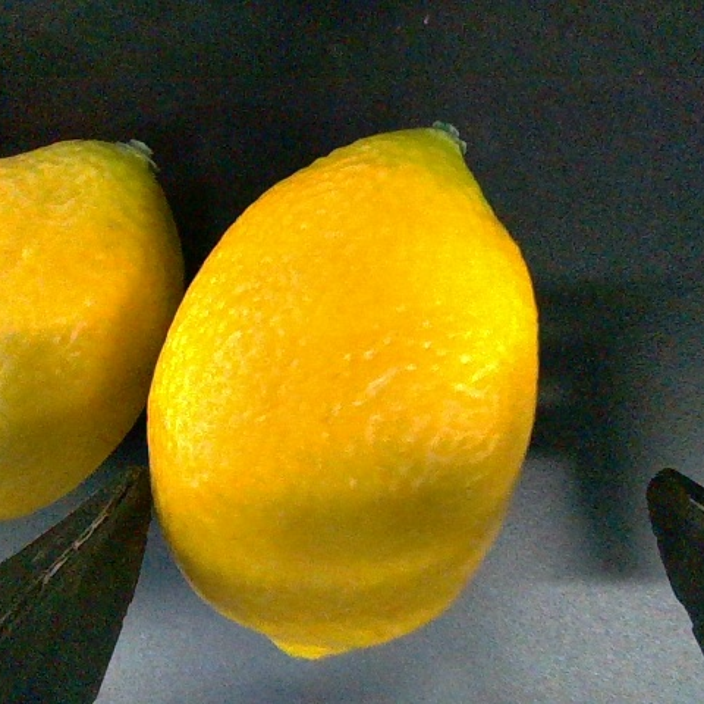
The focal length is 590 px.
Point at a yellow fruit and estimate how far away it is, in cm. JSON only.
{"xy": [19, 324], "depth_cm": 9.2}
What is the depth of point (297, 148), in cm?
14.1
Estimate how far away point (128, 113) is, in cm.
14.6
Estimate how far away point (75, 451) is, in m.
0.103
